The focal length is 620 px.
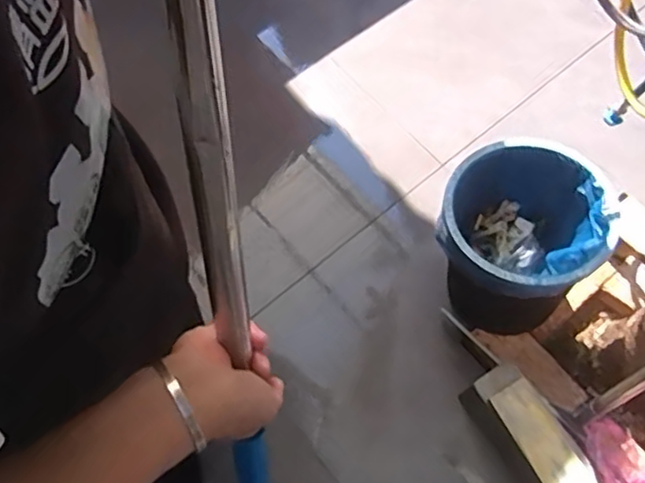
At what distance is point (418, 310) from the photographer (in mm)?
1299

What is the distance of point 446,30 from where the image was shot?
1565 millimetres

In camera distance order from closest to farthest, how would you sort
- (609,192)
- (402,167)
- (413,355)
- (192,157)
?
(192,157) → (609,192) → (413,355) → (402,167)

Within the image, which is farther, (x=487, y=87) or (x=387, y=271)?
(x=487, y=87)

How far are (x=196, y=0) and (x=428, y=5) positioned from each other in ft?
4.68

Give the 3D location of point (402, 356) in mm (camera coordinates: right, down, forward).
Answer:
(162, 233, 1271)

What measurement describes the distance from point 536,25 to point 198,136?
4.647ft

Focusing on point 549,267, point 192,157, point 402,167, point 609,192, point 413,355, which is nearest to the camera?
point 192,157

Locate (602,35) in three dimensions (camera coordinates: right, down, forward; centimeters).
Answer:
(68.4, -50.7, 150.4)

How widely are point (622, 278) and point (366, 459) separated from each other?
2.077ft

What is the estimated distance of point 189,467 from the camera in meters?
1.16

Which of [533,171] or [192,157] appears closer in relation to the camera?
[192,157]

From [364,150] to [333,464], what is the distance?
2.219ft

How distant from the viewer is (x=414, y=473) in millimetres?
1177

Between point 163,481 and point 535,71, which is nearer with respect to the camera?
point 163,481

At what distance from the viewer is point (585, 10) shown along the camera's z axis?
1558 mm

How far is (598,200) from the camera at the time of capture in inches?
40.18

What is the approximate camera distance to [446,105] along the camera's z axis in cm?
147.8

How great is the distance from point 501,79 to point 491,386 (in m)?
0.78

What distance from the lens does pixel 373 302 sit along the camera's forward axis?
4.306ft

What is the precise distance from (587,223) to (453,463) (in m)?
0.51

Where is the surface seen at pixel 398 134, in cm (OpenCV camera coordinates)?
(17.5, -24.9, 143.0)

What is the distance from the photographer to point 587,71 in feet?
4.70
